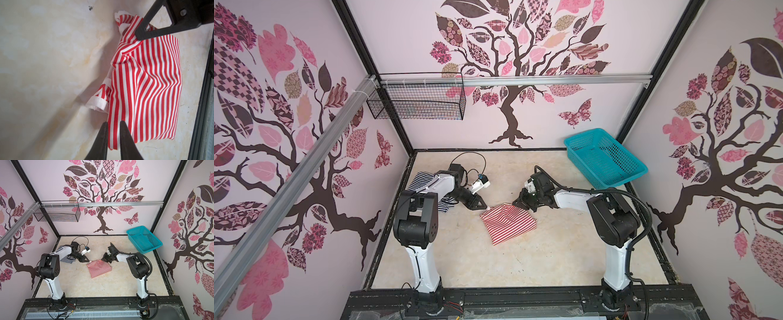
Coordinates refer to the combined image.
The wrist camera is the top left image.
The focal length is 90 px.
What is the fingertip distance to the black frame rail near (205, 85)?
Something like 0.441 m.

